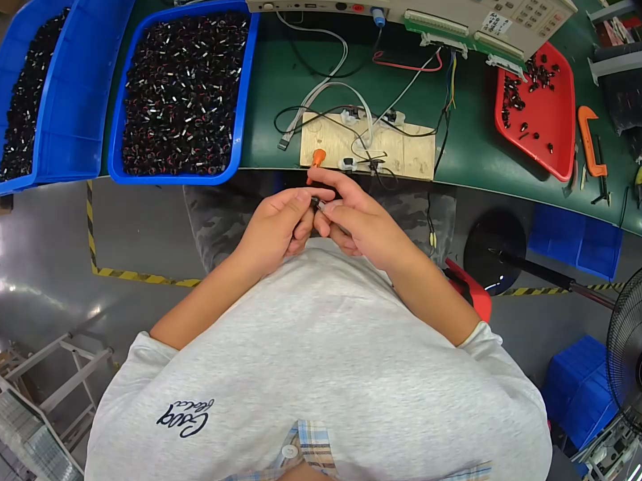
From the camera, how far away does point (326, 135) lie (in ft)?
1.211

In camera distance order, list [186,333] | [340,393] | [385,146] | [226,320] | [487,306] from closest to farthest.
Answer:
[340,393], [226,320], [186,333], [385,146], [487,306]

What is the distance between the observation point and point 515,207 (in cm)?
116.7

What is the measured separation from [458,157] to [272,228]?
1.043ft

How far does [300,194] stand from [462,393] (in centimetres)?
28.2

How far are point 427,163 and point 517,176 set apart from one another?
0.696 feet

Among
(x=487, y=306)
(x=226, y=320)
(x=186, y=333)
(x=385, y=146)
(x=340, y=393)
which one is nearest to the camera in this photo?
(x=340, y=393)

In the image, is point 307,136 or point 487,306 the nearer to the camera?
point 307,136

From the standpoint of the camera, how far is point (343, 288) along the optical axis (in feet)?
1.064

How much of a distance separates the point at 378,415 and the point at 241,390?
0.114 metres

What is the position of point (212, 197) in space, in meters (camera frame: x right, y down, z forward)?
(-0.239, -0.098, 0.572)

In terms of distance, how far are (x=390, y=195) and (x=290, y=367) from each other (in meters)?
0.399

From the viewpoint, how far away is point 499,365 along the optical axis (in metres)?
0.252

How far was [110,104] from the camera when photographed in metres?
0.332

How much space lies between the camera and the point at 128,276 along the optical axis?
1.170m

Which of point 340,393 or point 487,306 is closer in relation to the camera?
point 340,393

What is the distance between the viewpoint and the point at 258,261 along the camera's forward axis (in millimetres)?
339

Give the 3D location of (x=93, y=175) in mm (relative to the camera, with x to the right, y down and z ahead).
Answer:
(-410, -125, 360)

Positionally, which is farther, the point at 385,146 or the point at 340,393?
the point at 385,146

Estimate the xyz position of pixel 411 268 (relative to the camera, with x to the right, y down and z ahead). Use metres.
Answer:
(0.112, 0.034, 0.323)

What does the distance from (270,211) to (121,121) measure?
0.306 m

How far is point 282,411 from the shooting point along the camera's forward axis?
17.5cm

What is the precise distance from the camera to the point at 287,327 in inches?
10.69
